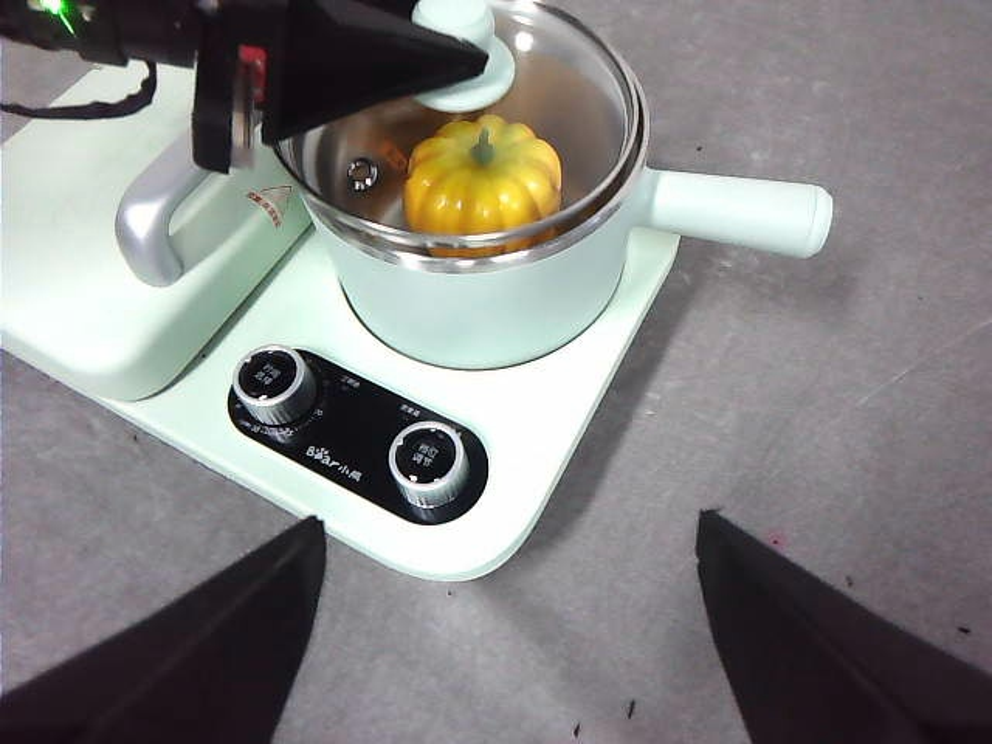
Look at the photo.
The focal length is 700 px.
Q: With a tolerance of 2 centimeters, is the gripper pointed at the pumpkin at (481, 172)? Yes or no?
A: No.
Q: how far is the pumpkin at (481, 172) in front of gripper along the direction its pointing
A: 24.3 centimeters from the fingertips.
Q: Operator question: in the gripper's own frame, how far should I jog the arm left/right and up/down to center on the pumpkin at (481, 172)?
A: You'd move 1.3 centimeters to the left and 3.9 centimeters up.
